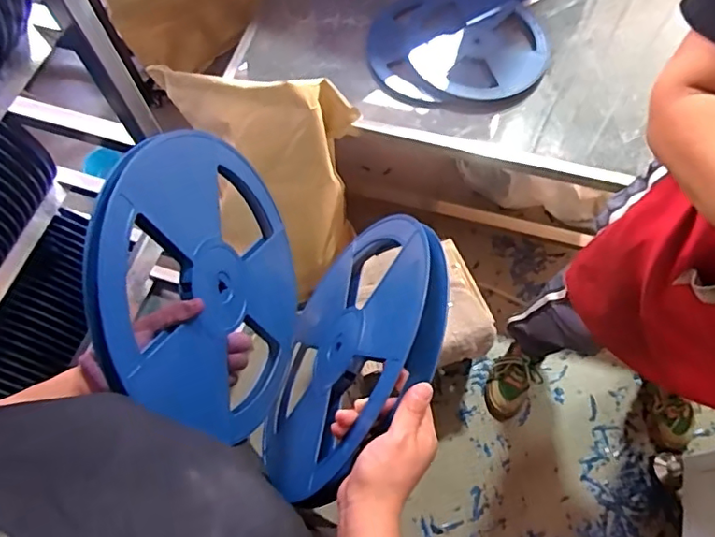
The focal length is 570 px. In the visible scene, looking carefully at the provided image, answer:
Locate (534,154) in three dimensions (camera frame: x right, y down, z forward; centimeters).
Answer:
(36.5, -23.5, 118.2)

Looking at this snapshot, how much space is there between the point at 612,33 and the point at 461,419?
938 millimetres

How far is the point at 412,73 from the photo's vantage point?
1.248m

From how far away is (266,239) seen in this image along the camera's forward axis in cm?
69.9

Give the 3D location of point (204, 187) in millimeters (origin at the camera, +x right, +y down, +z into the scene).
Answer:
(-158, -84, 591)

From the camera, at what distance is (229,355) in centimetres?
59.5

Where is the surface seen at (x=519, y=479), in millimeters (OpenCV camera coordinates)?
(371, 483, 1312)

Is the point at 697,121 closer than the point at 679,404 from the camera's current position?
Yes

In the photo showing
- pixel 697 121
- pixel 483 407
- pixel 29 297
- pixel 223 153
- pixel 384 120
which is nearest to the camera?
pixel 697 121

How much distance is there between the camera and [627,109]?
117.7 cm

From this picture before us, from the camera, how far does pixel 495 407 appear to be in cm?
135.6

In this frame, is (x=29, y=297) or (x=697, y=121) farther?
(x=29, y=297)

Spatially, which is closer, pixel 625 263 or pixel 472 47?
pixel 625 263

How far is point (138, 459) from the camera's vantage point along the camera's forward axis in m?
0.361

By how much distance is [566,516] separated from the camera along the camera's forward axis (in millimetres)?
1264

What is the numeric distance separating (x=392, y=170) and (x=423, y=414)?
3.917ft

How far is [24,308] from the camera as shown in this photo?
103.0 cm

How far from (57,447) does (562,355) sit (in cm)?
128.0

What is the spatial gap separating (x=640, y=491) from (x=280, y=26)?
1.396 meters

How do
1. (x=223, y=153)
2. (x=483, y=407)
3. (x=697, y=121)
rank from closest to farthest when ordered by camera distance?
(x=697, y=121), (x=223, y=153), (x=483, y=407)

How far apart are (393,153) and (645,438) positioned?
93.9 cm

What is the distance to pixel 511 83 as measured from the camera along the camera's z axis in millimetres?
1215

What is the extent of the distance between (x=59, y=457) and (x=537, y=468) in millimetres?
1207
